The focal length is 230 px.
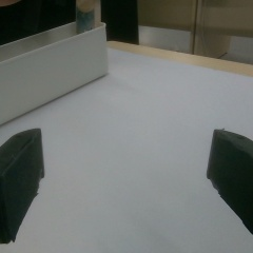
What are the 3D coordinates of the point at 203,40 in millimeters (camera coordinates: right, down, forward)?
(589, -660, 1814)

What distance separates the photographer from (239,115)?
0.317 m

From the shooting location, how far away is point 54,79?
1.226ft

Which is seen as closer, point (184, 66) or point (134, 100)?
point (134, 100)

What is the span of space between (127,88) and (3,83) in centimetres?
20.1

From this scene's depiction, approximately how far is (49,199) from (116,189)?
2.79 inches

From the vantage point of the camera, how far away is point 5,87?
32.4 cm

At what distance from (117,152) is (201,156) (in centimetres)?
9.6

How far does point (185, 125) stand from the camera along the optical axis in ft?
1.020

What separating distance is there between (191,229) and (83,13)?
393 mm

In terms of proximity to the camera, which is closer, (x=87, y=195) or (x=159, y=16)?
(x=87, y=195)

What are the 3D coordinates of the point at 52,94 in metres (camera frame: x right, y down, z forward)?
(-0.128, -0.055, 0.384)

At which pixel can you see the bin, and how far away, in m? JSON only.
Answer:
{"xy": [29, 79], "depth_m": 0.343}

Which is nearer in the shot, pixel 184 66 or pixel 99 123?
pixel 99 123

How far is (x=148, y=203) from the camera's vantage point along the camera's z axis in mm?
220

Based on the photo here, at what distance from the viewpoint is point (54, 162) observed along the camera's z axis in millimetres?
273

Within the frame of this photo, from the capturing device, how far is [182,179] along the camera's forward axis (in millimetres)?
240

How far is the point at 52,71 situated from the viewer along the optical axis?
365 millimetres
